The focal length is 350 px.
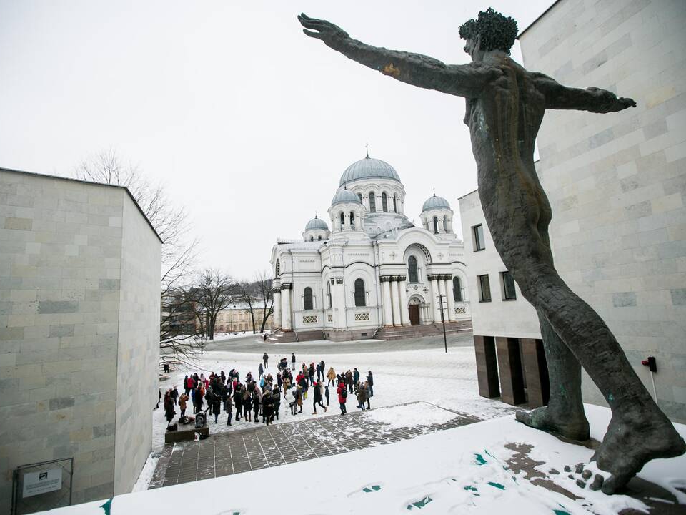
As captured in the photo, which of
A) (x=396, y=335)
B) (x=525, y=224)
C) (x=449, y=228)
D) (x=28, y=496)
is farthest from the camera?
(x=449, y=228)

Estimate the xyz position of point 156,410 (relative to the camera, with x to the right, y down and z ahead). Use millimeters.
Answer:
(-7891, 6509, 14858)

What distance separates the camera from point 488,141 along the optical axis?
12.7ft

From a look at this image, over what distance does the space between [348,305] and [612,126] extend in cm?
3282

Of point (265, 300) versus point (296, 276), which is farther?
point (265, 300)

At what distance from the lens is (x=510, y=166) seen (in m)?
3.79

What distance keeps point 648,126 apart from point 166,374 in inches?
1080

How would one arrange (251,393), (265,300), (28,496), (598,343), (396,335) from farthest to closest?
(265,300) → (396,335) → (251,393) → (28,496) → (598,343)

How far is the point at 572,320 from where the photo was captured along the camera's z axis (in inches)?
124

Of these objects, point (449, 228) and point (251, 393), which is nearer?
point (251, 393)

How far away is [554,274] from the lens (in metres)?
3.48

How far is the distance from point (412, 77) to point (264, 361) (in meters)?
23.0

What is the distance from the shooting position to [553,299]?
331cm

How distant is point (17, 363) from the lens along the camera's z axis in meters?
5.83

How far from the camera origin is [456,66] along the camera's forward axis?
371cm

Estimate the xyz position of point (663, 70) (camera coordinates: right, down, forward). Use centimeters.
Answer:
(496, -289, 548)

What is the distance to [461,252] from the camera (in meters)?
42.5

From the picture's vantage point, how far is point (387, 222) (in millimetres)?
46418

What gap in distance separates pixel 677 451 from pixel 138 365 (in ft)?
31.4

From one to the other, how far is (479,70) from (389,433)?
861 cm

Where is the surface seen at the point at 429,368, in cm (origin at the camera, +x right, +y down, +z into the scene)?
(486, 625, 1990)

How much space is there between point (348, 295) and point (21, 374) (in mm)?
32896

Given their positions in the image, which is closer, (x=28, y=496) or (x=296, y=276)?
(x=28, y=496)
